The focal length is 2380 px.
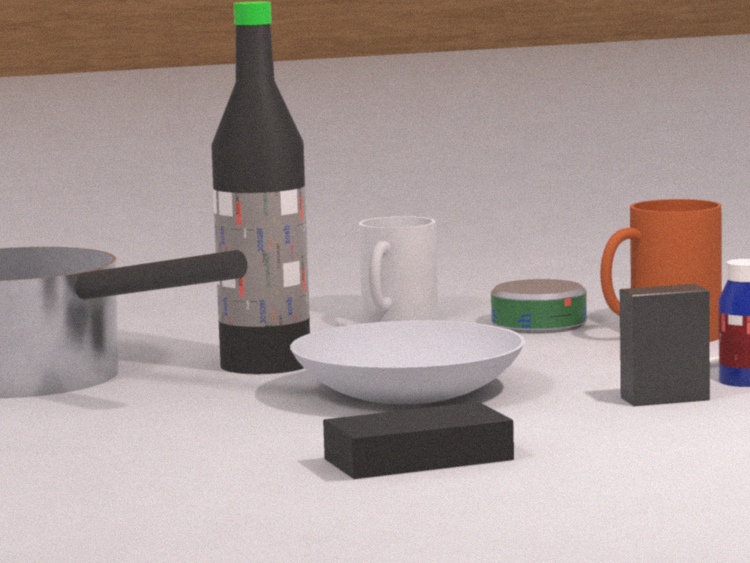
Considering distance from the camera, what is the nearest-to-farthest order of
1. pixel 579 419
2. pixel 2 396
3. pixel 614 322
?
pixel 579 419
pixel 2 396
pixel 614 322

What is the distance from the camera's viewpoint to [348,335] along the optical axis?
6.332ft

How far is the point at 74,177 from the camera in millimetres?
3240

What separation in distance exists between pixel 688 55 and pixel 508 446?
3382 mm

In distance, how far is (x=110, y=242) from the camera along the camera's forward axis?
266.7 centimetres

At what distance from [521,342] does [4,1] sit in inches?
125.87

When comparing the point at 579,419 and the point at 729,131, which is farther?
the point at 729,131

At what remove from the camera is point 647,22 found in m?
5.365

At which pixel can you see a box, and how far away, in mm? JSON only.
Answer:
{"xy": [664, 344], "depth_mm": 1793}

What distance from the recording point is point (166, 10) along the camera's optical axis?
4980 millimetres

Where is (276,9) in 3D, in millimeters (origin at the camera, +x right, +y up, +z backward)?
(-210, 580, -5061)

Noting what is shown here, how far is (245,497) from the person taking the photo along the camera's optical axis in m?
1.570

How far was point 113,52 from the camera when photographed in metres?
4.955

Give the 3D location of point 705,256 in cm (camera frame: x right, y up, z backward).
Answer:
(28.0, 2.1, -201.0)

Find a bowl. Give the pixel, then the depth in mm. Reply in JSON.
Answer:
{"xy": [408, 352], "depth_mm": 1933}

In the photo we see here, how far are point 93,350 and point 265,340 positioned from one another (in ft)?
0.461

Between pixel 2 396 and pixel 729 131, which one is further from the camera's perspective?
pixel 729 131

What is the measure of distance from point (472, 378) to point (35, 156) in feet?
5.947

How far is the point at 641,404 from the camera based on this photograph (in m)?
1.796
